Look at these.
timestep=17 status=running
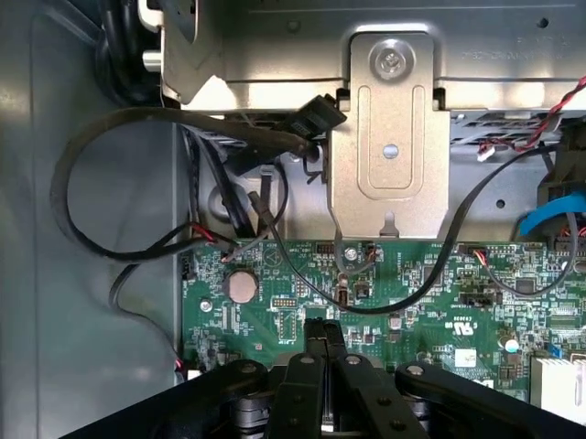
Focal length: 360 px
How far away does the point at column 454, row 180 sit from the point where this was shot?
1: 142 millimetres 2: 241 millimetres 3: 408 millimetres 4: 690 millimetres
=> 2: 241 millimetres
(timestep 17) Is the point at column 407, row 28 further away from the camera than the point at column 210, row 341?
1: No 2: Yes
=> 1: No
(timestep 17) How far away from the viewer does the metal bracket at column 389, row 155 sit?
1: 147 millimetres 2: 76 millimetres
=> 1: 147 millimetres
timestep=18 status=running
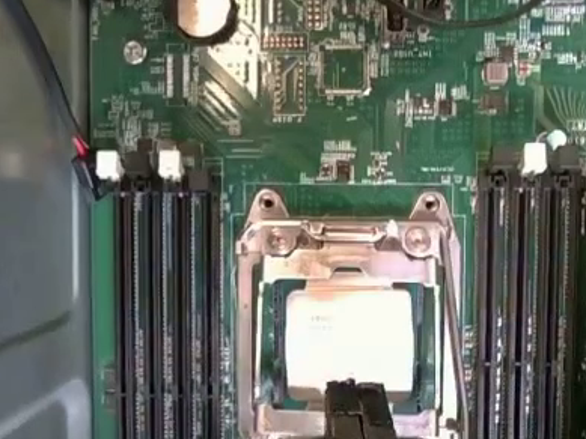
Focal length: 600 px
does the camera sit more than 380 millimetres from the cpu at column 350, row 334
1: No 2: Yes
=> 1: No
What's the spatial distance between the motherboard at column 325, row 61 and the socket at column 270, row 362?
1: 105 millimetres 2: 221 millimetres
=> 1: 105 millimetres
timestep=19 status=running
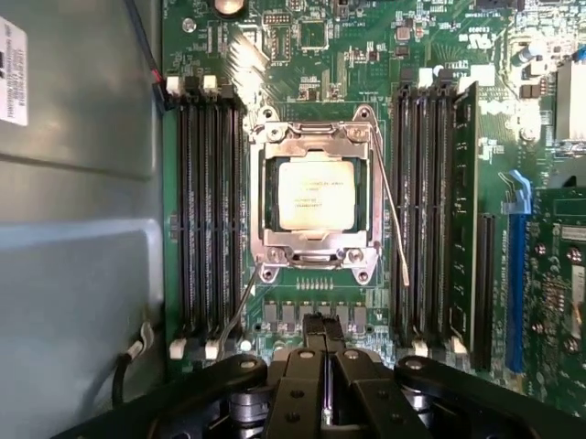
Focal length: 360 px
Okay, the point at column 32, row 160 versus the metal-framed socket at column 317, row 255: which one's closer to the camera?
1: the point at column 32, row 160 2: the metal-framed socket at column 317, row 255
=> 1: the point at column 32, row 160
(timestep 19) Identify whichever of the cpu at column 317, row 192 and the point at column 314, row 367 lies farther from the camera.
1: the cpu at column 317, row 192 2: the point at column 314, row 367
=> 1: the cpu at column 317, row 192
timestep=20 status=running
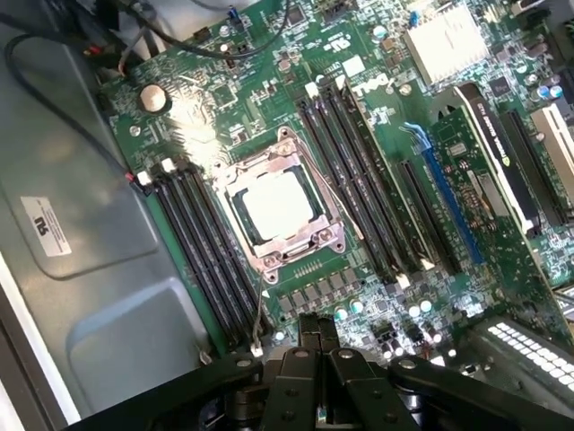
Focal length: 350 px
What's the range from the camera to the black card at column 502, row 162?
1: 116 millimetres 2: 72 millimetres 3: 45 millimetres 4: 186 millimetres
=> 4: 186 millimetres
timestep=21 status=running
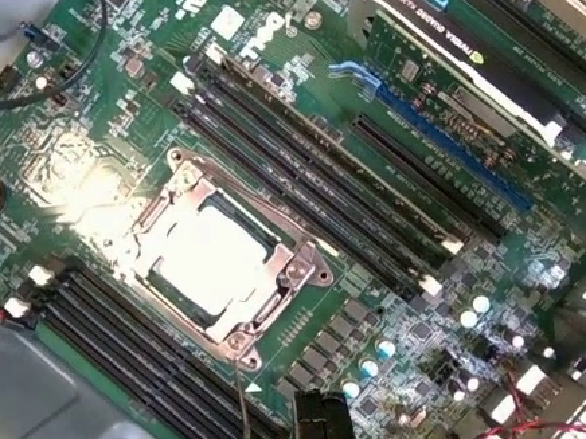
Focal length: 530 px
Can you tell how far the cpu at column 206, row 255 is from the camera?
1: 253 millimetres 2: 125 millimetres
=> 1: 253 millimetres
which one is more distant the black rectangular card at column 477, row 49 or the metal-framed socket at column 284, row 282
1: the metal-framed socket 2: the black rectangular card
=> 1: the metal-framed socket
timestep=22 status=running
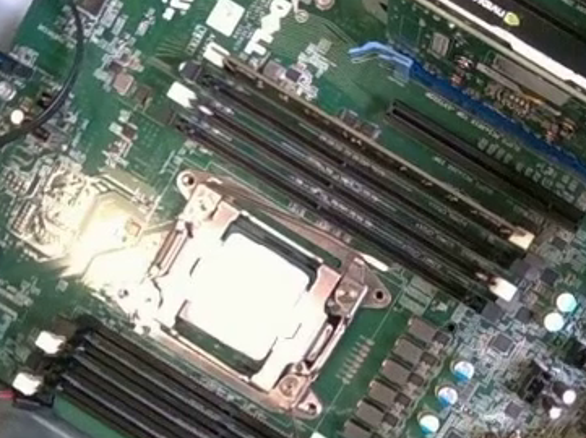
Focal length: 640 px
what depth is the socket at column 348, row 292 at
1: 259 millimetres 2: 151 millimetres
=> 1: 259 millimetres
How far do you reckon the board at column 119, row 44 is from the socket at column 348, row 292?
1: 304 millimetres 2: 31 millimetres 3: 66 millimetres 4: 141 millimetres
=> 4: 141 millimetres
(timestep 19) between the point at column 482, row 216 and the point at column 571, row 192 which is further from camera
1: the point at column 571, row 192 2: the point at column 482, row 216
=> 2: the point at column 482, row 216
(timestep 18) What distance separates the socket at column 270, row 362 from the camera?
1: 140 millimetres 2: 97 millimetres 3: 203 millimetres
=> 3: 203 millimetres
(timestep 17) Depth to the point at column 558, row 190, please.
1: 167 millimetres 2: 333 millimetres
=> 1: 167 millimetres
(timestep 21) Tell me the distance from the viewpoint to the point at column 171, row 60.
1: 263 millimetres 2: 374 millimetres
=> 1: 263 millimetres
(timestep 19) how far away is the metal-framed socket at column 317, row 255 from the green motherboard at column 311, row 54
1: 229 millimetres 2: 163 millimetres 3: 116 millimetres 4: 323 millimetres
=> 3: 116 millimetres
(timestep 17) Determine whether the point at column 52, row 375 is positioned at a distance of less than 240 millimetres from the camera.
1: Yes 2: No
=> 1: Yes
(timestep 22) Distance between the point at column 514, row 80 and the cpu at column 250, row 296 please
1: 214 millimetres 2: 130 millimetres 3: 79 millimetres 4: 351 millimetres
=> 2: 130 millimetres
